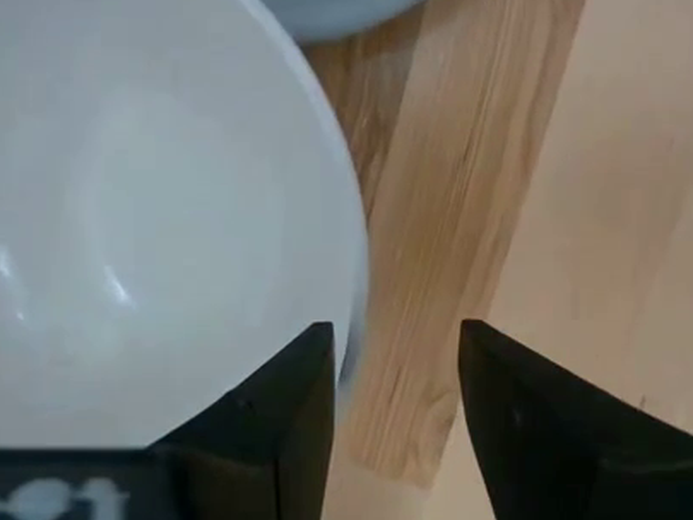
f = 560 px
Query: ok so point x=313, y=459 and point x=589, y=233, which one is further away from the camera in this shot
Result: Point x=589, y=233
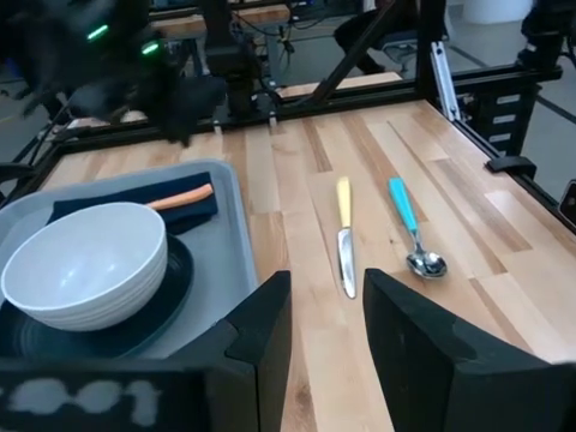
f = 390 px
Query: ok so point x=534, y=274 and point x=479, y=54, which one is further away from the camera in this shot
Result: Point x=479, y=54
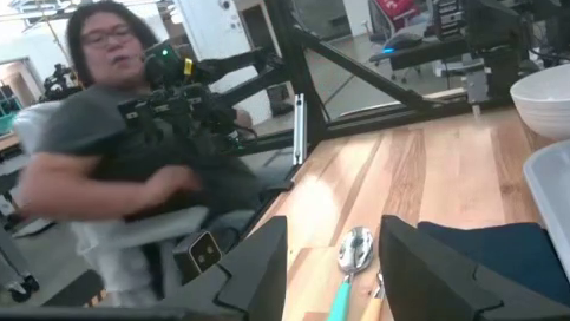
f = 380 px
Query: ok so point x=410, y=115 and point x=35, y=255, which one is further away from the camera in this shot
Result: Point x=35, y=255
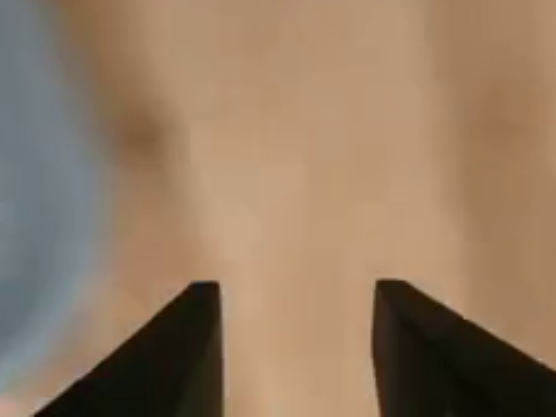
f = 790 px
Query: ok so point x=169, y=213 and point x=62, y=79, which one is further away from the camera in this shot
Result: Point x=169, y=213
